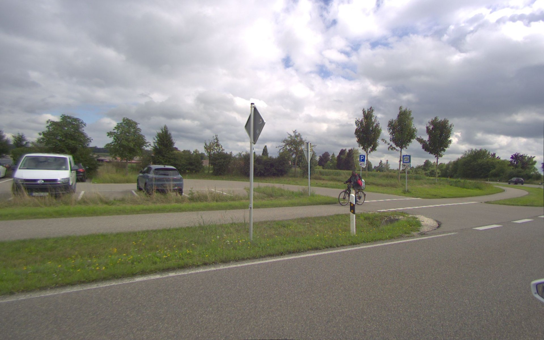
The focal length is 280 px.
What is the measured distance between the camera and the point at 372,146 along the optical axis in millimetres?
29629

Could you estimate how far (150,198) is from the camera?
41.7 ft

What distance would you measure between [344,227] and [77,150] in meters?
25.4

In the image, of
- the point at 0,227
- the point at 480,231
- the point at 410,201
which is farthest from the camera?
the point at 410,201

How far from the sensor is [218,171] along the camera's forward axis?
34.9 meters

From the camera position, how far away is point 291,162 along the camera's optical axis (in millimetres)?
32926

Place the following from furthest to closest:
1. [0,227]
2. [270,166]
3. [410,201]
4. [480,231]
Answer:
1. [270,166]
2. [410,201]
3. [480,231]
4. [0,227]

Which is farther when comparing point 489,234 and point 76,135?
point 76,135

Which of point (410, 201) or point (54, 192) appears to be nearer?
point (54, 192)

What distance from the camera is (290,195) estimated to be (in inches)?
629

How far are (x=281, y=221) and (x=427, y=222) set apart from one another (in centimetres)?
487

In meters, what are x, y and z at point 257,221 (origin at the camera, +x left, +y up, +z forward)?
(0.52, -1.52, 8.88)

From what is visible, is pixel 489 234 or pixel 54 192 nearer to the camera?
pixel 489 234

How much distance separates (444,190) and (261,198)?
55.9ft

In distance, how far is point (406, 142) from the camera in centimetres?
2565

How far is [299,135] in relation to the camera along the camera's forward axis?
33488 millimetres

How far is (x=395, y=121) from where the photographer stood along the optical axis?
81.8 feet

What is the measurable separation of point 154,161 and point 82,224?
29.8 meters

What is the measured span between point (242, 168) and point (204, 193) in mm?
19914

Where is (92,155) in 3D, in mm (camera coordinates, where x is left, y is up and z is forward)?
(16625, 1448, 25563)

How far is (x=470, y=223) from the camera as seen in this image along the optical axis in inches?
349

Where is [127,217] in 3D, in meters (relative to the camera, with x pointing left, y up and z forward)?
(4.49, -1.35, 8.56)

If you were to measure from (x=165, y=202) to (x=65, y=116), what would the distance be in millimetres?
20670
